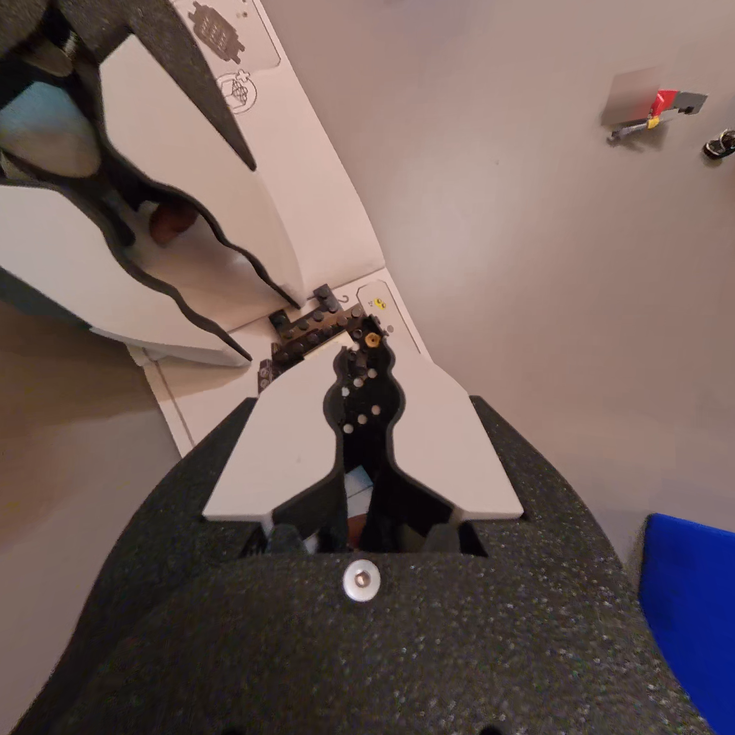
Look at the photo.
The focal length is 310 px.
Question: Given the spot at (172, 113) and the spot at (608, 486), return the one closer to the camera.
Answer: the spot at (172, 113)

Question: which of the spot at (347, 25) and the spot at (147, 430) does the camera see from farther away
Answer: the spot at (347, 25)

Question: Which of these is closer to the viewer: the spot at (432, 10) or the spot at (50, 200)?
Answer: the spot at (50, 200)

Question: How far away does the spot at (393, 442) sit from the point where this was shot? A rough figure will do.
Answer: approx. 8 cm

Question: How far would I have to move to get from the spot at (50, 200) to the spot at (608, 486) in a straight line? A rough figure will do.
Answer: approx. 25 cm

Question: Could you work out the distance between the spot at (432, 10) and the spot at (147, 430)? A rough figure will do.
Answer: approx. 28 cm

